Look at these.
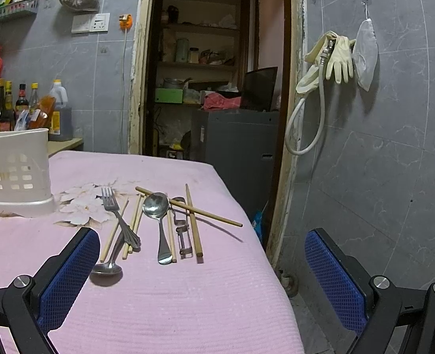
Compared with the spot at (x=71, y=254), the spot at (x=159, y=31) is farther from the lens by 175.9 cm.
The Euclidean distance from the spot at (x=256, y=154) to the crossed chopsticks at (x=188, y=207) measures 116.4 cm.
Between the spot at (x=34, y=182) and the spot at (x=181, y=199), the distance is 24.3 cm.
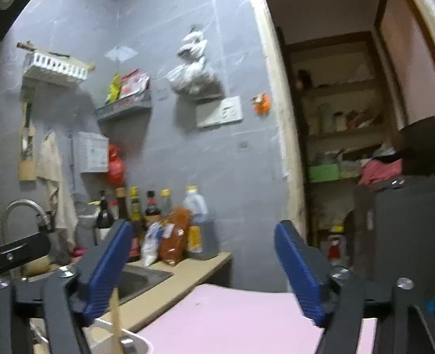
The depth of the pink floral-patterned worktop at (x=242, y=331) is 36.9 cm.
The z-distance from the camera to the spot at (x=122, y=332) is 21.4 cm.
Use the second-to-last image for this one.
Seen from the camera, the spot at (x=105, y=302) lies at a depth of 18.3 cm.
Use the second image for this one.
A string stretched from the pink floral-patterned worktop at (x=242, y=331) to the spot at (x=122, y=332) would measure 23.7 cm.
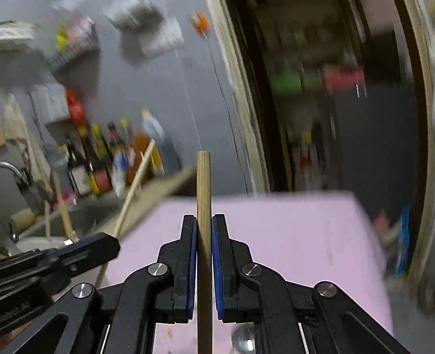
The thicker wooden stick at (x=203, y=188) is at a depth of 12.8 cm.
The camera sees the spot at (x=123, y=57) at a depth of 82.8 cm.
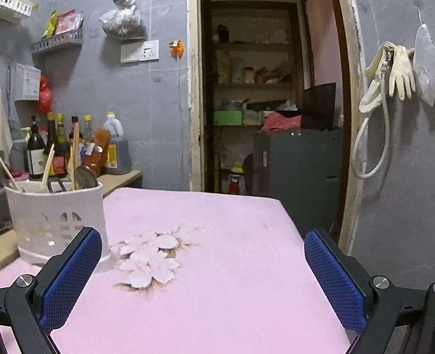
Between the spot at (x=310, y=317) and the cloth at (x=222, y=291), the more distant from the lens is the cloth at (x=222, y=291).
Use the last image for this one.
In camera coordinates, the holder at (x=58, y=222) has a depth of 28.3 cm.
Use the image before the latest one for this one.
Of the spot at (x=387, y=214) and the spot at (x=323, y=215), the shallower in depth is the spot at (x=323, y=215).
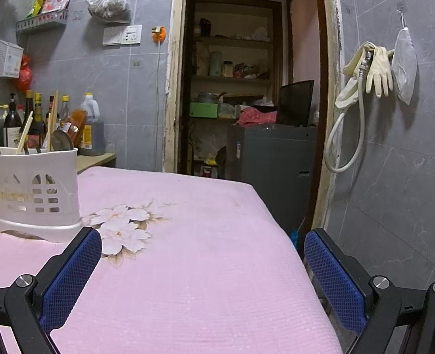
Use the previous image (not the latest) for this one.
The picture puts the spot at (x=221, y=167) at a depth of 222.8 cm.
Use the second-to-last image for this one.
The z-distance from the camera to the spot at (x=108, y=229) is 45.5 cm.
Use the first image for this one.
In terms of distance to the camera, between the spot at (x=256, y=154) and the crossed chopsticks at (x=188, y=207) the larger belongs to the spot at (x=256, y=154).
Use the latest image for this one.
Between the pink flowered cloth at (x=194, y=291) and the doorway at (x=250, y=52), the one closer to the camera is the pink flowered cloth.
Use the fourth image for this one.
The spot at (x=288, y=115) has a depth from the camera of 197.1 cm.
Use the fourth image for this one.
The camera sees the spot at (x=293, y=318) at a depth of 23.3 cm.
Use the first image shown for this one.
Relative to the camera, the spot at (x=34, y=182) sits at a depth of 28.6 cm.
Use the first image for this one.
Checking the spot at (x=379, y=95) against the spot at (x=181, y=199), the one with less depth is the spot at (x=181, y=199).
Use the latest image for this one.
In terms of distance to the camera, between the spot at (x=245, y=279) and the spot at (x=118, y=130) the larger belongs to the spot at (x=118, y=130).
